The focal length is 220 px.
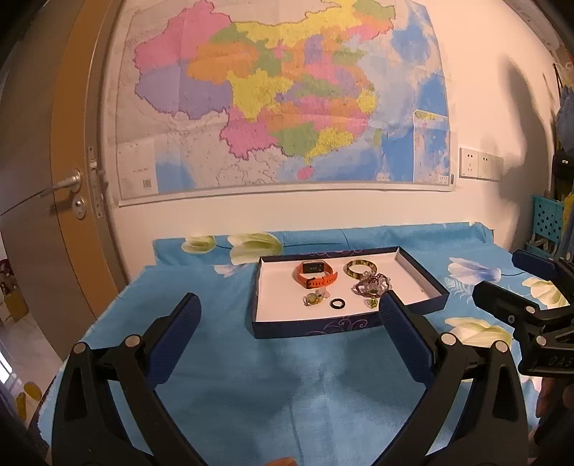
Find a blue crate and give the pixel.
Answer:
(547,219)

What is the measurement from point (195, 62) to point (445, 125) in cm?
65.2

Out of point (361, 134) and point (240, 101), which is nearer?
point (240, 101)

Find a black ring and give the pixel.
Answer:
(336,304)

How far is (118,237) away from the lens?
0.502 m

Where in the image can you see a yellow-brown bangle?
(361, 268)

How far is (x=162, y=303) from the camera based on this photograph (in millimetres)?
316

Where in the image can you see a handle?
[68,183]

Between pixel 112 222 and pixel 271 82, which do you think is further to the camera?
pixel 112 222

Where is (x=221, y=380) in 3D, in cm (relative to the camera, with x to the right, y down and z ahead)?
(-7.4, 16.6, 19.5)

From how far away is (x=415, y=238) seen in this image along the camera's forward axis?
1.645ft

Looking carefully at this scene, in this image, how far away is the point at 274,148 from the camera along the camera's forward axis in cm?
45.1

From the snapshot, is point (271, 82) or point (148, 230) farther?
point (148, 230)

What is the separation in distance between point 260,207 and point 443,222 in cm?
51.1

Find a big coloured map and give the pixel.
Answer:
(280, 97)

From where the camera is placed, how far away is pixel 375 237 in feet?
1.636

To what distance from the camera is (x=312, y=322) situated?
0.836 feet

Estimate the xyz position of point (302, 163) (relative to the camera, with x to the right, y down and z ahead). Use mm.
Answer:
(29, -145, 464)

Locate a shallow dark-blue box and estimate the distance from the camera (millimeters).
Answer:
(316, 325), 257 millimeters

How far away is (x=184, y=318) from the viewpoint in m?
0.085

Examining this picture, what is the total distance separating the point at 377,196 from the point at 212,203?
0.386 m

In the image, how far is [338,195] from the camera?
489 mm
